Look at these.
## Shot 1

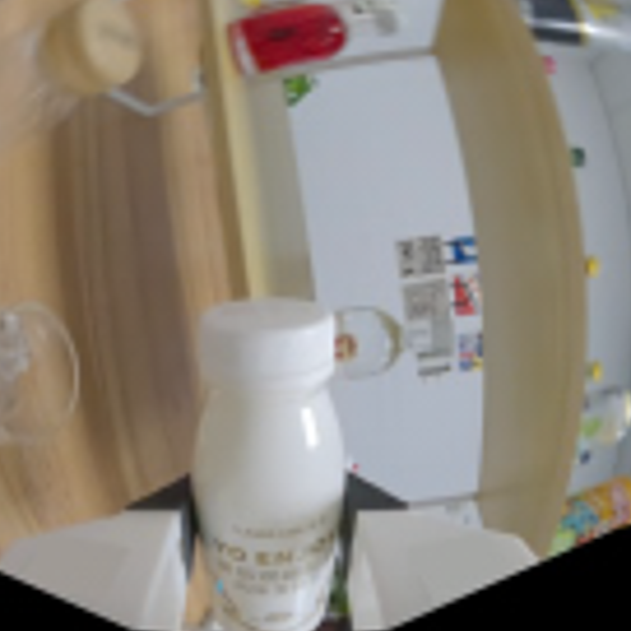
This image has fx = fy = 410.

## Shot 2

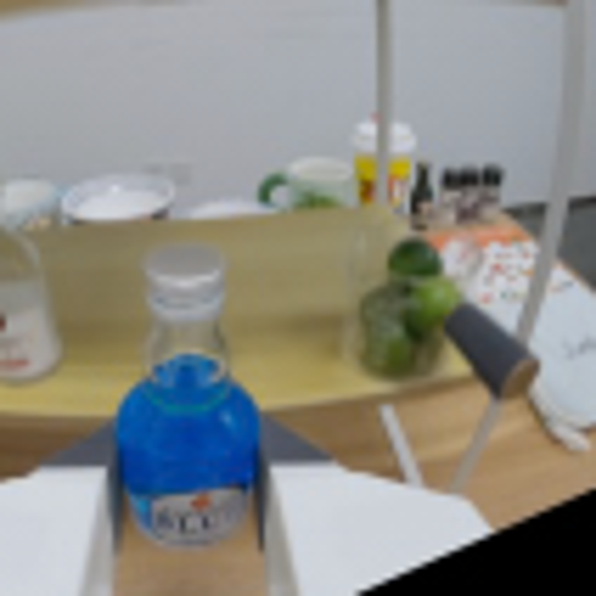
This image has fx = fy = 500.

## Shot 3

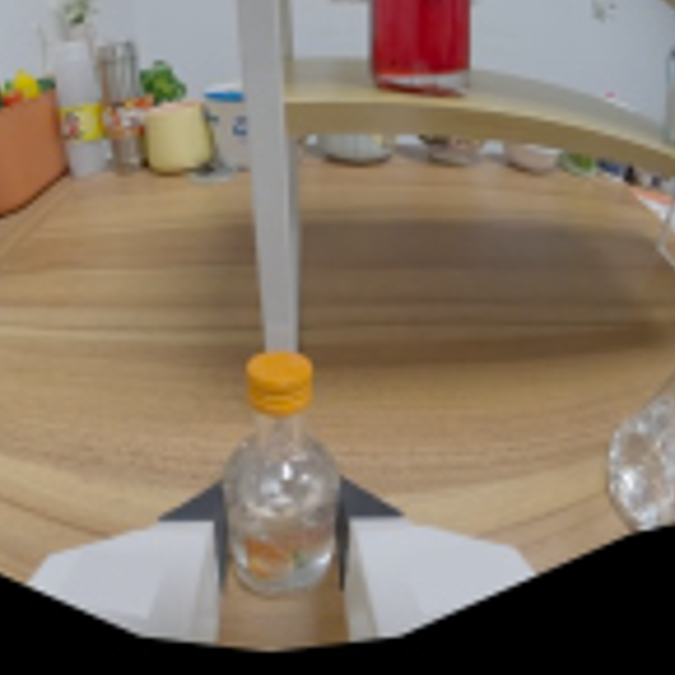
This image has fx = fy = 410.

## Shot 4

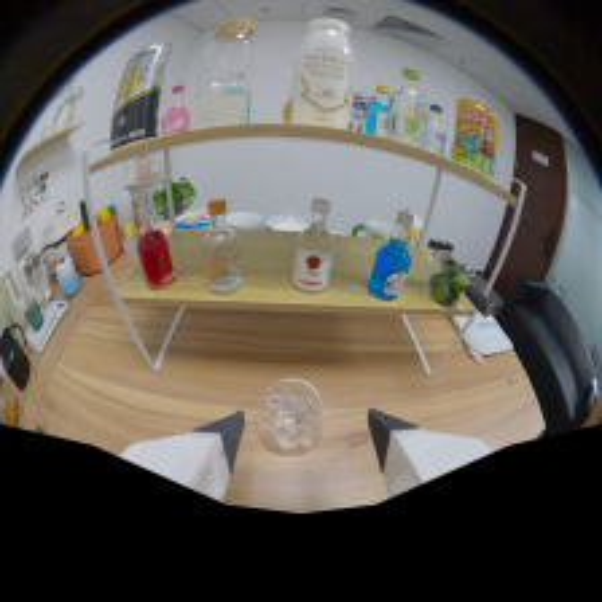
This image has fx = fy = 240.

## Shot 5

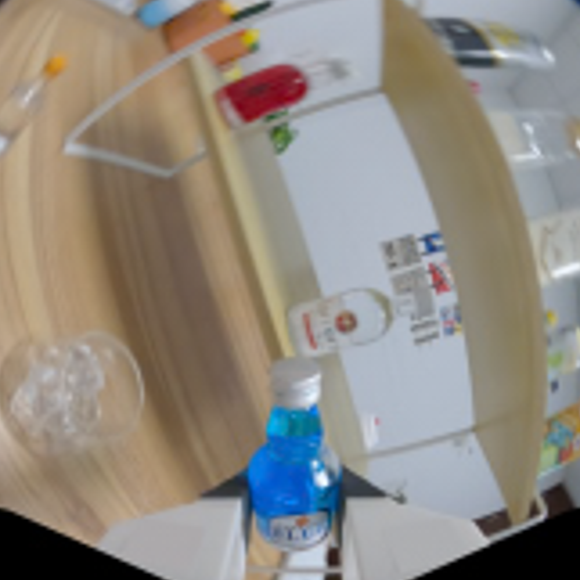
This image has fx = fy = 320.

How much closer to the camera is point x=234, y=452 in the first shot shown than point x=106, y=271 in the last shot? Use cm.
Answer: 17.1 centimetres.
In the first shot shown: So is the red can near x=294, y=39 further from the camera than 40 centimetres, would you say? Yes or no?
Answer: No.
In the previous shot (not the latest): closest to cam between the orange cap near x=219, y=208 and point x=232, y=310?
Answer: The orange cap near x=219, y=208.
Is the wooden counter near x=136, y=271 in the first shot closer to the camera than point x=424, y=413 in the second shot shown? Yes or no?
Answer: Yes.
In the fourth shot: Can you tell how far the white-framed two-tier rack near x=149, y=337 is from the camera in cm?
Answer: 38.0 centimetres.
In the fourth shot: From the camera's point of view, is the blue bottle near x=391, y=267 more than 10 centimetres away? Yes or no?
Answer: Yes.
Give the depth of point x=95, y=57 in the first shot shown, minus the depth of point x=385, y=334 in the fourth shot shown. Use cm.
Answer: -34.5 centimetres.
